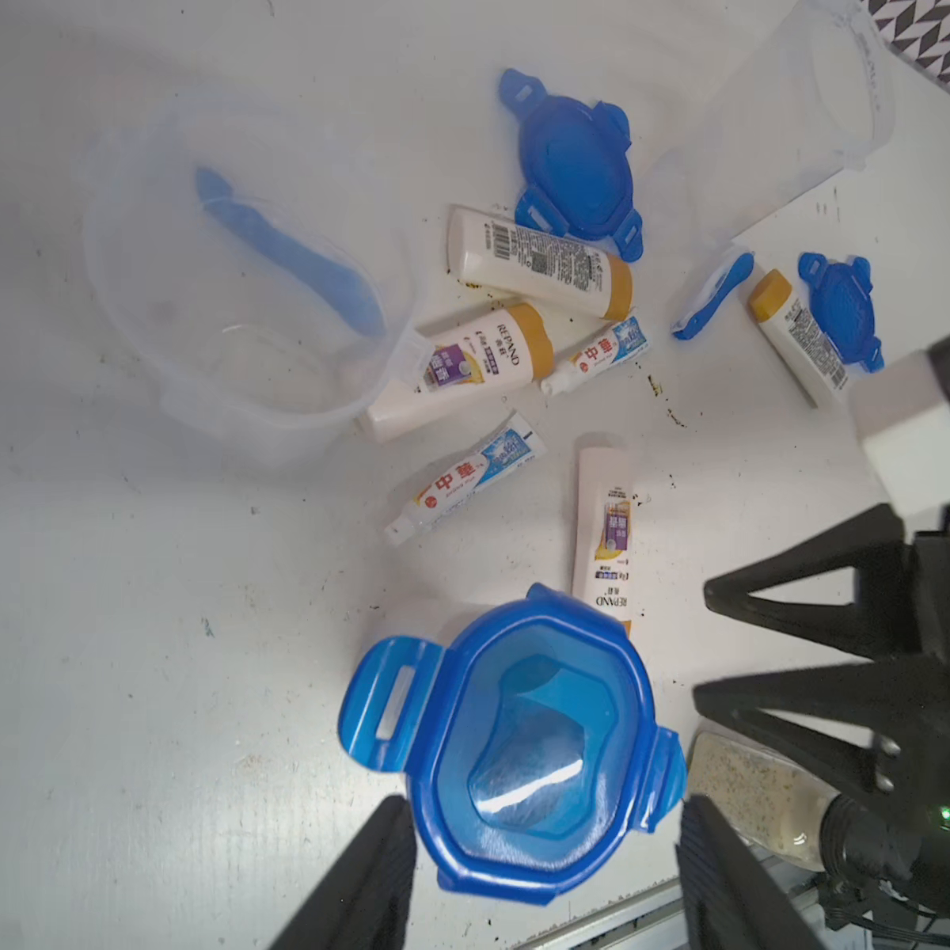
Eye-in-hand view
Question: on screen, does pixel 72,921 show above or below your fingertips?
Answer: In the frame, pixel 72,921 is below the fingertips.

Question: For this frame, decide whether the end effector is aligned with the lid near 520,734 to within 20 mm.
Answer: No.

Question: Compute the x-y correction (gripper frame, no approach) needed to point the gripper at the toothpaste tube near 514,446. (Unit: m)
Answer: You'd move 0.004 m left and 0.025 m down.

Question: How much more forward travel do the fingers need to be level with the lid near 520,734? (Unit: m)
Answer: I'd say 0.056 m.

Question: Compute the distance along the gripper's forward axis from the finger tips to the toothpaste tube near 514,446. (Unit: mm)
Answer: Around 238 mm forward.

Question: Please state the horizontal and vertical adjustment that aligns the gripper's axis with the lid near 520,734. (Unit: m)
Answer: Move 0.001 m left and 0.045 m down.

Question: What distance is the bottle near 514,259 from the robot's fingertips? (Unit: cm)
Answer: 28.6 cm, roughly.

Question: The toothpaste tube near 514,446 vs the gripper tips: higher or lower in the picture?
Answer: The toothpaste tube near 514,446 is higher in the picture.

